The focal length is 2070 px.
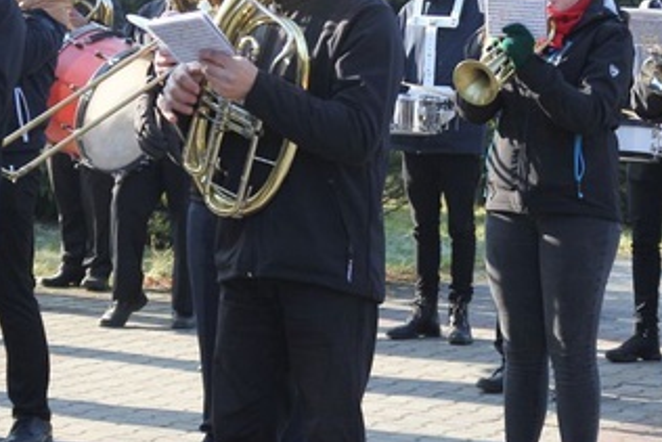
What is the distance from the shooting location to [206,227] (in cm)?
801

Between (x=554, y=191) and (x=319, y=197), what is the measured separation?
1.53 meters

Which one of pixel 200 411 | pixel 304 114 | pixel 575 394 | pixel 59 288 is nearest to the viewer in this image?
pixel 304 114

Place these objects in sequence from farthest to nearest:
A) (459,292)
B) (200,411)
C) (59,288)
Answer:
(59,288) → (459,292) → (200,411)

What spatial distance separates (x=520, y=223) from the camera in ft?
23.2

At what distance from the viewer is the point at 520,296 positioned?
7.07m

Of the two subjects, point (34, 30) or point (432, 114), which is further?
point (432, 114)

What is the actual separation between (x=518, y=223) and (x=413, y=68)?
13.1ft

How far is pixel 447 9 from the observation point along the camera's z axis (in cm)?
1082

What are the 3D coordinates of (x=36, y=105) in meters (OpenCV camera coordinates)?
(-1.15, -0.45, 8.21)

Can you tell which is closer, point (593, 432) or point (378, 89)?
point (378, 89)

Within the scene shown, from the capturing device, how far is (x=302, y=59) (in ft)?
18.3

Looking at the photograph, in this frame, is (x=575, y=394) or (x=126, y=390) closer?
(x=575, y=394)

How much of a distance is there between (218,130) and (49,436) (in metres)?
3.18

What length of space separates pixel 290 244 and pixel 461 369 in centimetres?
488

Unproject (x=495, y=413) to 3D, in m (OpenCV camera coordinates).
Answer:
(0.74, 0.87, 9.27)

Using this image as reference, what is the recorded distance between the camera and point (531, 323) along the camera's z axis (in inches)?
277

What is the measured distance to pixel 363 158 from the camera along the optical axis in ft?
18.2

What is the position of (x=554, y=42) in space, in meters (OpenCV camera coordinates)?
(0.77, -0.62, 7.13)

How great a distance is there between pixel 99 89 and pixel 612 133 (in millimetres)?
4063

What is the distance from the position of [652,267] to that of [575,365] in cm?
383

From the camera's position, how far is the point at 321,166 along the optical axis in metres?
5.63

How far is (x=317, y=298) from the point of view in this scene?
5.63 m
